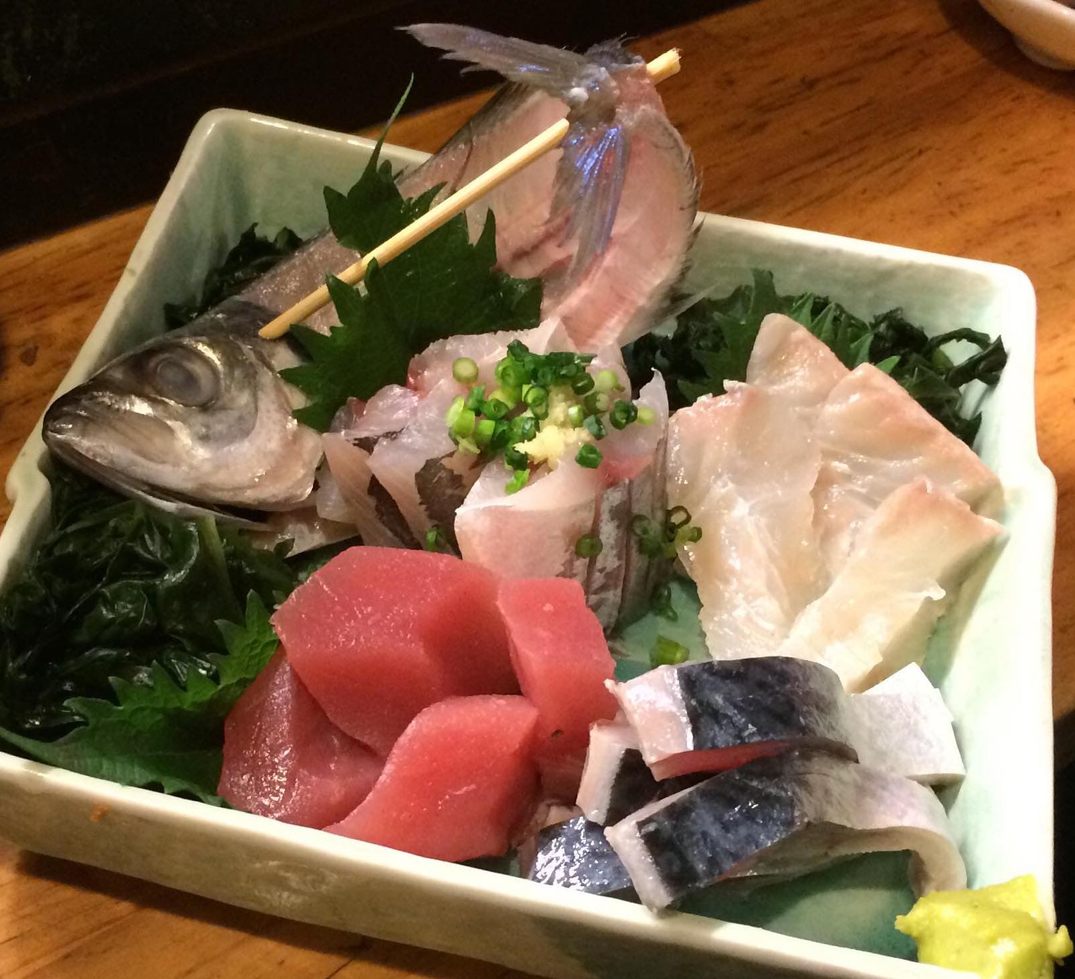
Question: Please estimate the real-world length of the raw fish slice at pixel (783, 828), taking its longest visible dimension.
Answer: 2.7 inches.

Question: narrower than 4 inches, the fish head? Return a boolean.
Answer: True

Question: how wide would u say the raw fish slice at pixel (783, 828) is
Answer: 0.9 inches.

Question: How long is the fish head in reality?
Answer: 2.6 inches.

Question: Where along the depth axis is the bamboo skewer at pixel (448, 210), counting from the camera?
Answer: 15.1 inches.

Question: Please identify which of the raw fish slice at pixel (783, 828) and the fish head is nearest the camera.
Answer: The raw fish slice.

Question: Checking: how far is the raw fish slice at pixel (783, 828) from the whole fish at pixel (554, 224)?
Answer: 6.8 inches.

Question: If I'm looking through this camera, how far away is the whole fish?
Answer: 16.2 inches.

